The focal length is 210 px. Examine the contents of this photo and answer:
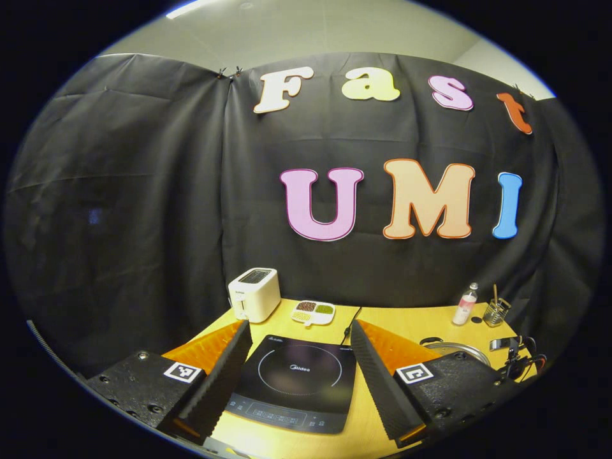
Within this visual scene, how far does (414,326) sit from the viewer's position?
0.57 meters

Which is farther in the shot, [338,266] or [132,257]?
[338,266]

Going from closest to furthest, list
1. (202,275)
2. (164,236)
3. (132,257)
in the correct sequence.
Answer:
(132,257), (164,236), (202,275)

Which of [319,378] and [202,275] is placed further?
[202,275]

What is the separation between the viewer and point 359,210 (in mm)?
682

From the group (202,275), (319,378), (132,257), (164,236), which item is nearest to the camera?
(319,378)

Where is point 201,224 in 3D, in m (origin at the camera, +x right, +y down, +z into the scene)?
(-0.429, -0.026, 0.759)

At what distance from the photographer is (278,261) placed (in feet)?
2.60

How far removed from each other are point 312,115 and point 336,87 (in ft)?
0.65

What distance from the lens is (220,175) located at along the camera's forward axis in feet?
2.75

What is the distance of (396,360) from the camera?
0.08 metres

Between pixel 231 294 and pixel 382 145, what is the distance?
768mm

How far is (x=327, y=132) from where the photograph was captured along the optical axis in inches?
26.77

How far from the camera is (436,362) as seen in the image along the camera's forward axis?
0.206 feet

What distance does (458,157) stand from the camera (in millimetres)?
531

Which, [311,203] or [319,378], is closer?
[319,378]

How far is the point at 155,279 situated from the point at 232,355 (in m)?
0.67

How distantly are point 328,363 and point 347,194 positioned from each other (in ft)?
1.94

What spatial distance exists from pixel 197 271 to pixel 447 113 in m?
1.23

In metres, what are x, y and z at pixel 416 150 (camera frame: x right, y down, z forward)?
(0.392, -0.319, 0.593)

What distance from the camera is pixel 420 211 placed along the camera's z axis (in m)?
0.61

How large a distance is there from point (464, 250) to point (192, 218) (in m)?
1.06

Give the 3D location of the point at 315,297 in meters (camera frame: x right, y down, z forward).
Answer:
(0.038, 0.312, 0.780)
